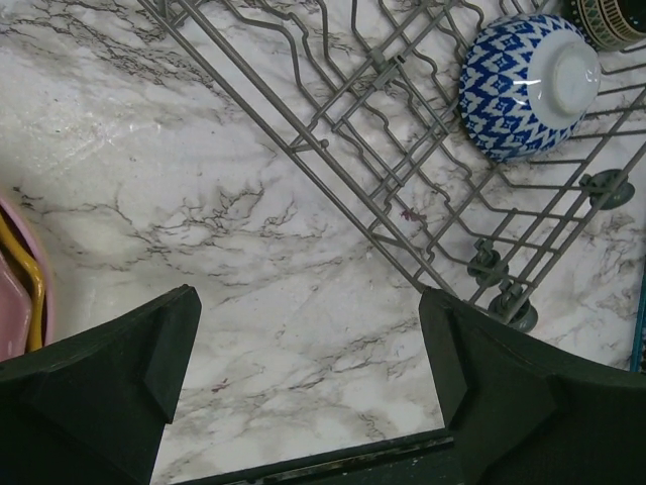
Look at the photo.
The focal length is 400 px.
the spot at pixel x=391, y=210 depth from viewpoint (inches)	13
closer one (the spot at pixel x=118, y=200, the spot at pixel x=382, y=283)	spot at pixel x=118, y=200
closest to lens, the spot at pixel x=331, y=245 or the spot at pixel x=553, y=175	spot at pixel x=331, y=245
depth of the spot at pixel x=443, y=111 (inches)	13
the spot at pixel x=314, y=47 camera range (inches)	11
